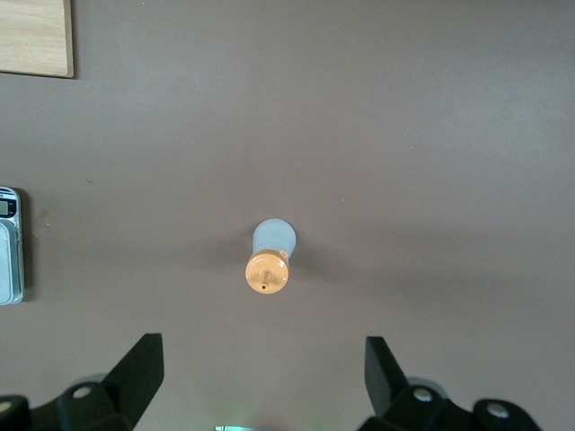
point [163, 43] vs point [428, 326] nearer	point [163, 43]
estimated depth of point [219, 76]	526 millimetres
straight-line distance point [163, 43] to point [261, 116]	181 millimetres
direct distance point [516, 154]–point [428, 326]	320 millimetres
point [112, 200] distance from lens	572 millimetres
